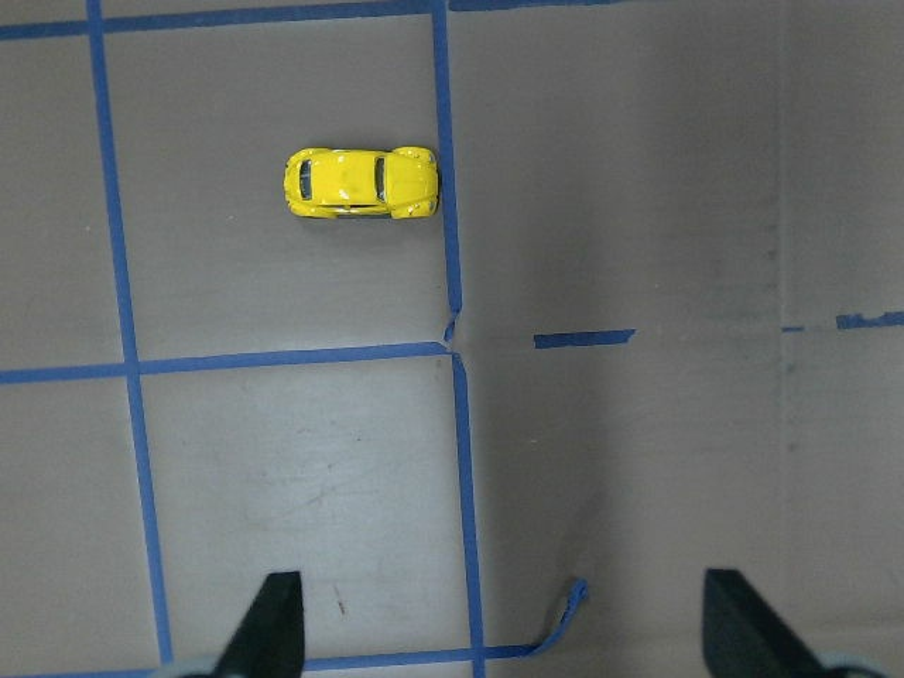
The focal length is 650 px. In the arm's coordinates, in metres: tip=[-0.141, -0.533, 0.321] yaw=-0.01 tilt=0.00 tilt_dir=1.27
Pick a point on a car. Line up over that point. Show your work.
Car: pixel (331, 182)
Going straight down, the gripper lands at: (472, 373)
Error right in the image ≈ -0.093 m
Error up in the image ≈ 0.135 m
Image right, in the arm's axes = (cos(yaw), sin(yaw)) = (cos(-0.01), sin(-0.01)) = (1.000, -0.010)
Image up, in the arm's axes = (-sin(yaw), cos(yaw)) = (0.010, 1.000)
Move = error right × image right + error up × image up = -0.093 × (1.000, -0.010) + 0.135 × (0.010, 1.000) = (-0.092, 0.136) m
Goal = tip + move = (-0.141, -0.533) + (-0.092, 0.136) = (-0.233, -0.397) m
Length of the move = √((-0.092)² + 0.136²) = 0.164 m
Lined up to begin with (within 0.02 m)? 0.164 ≥ 0.02, so no
